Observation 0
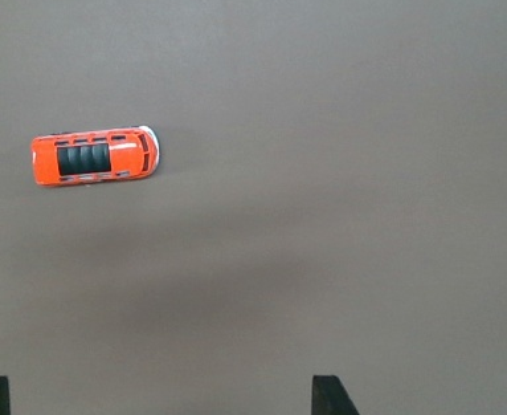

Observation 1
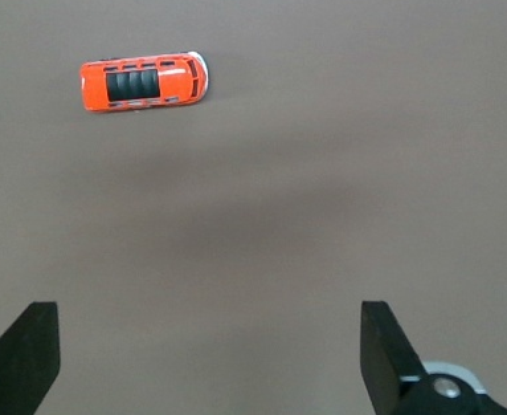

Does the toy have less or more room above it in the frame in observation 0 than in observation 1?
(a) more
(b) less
(a) more
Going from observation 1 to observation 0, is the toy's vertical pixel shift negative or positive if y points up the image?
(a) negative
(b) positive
(a) negative
